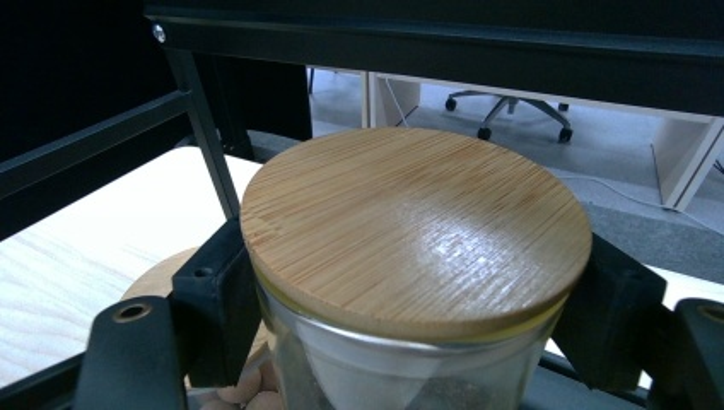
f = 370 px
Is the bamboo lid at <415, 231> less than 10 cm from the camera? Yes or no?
Yes
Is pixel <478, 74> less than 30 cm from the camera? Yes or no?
Yes
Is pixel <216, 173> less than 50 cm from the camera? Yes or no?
Yes
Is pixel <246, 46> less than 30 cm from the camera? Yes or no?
Yes
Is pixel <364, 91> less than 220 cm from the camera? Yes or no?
Yes
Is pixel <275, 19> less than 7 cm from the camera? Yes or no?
No
